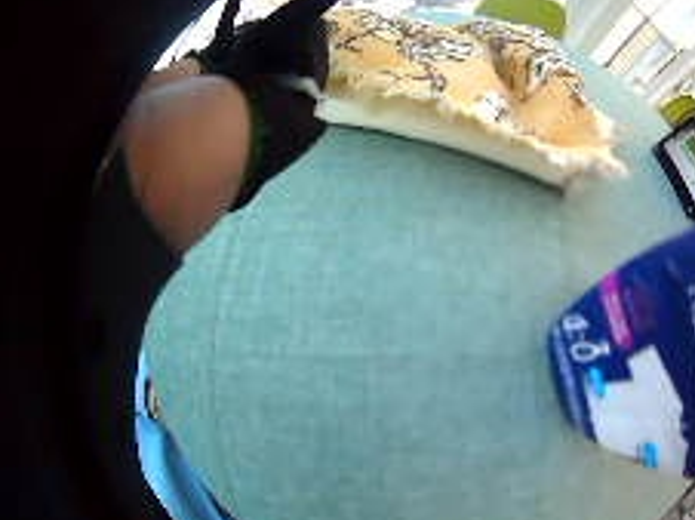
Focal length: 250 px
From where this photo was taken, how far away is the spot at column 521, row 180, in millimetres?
roughly 147 millimetres
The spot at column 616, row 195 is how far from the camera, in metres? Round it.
roughly 0.12 metres
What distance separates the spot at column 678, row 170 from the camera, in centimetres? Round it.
roughly 10 centimetres
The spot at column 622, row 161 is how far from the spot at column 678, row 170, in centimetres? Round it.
roughly 12 centimetres
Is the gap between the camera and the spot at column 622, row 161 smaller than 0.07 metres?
no
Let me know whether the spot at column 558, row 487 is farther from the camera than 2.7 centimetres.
yes
